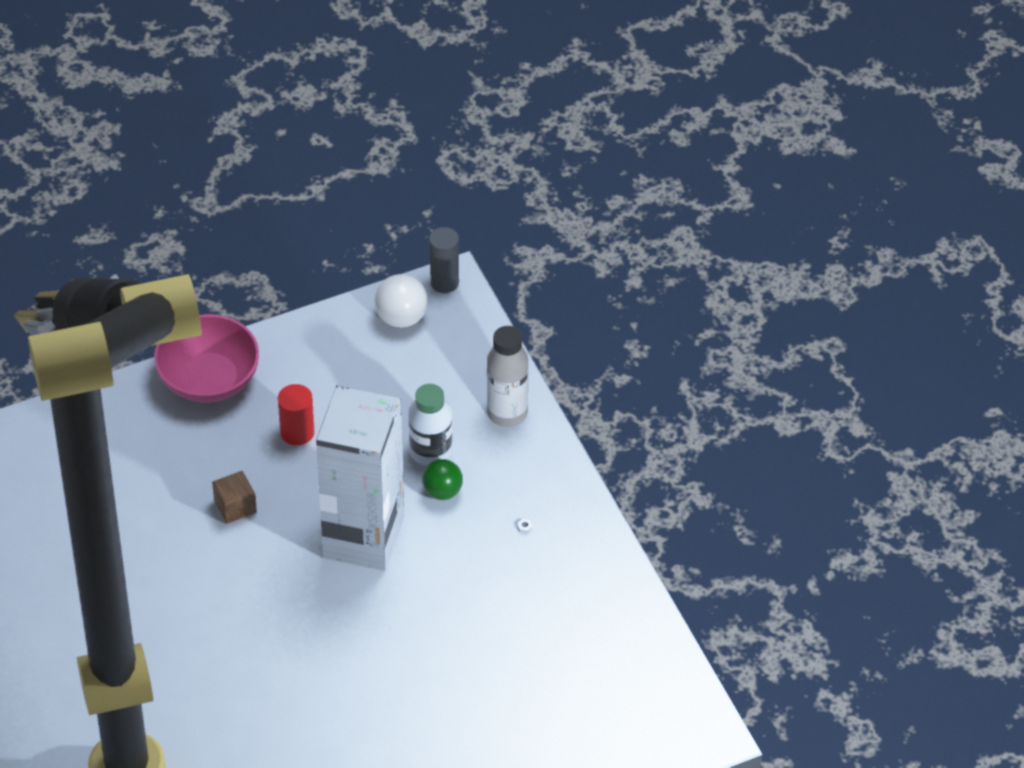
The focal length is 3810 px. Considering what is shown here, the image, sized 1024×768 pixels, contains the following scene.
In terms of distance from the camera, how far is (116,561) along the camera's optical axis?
3435 mm

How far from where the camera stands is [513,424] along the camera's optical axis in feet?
13.155

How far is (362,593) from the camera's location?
387.6cm

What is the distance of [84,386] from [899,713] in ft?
6.022

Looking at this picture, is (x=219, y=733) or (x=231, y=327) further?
(x=231, y=327)

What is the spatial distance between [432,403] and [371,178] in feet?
4.851

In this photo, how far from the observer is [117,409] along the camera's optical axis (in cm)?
402.5

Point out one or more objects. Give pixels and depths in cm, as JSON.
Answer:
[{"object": "bottle", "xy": [430, 425], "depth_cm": 392.8}, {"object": "cylinder", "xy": [296, 414], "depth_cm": 395.4}]

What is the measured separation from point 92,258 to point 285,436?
4.386ft

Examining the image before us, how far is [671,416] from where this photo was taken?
509.0cm

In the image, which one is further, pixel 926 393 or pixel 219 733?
pixel 926 393

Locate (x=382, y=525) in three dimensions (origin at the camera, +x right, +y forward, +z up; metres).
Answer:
(-0.130, 3.833, -0.142)

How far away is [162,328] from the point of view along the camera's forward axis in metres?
3.367

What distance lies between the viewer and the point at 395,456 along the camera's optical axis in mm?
3819

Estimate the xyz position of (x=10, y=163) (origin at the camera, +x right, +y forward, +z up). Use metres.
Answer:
(-0.706, 5.371, 0.311)

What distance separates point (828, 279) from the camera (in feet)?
17.195

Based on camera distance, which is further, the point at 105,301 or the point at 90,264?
the point at 90,264

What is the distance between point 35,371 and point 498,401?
2.780ft
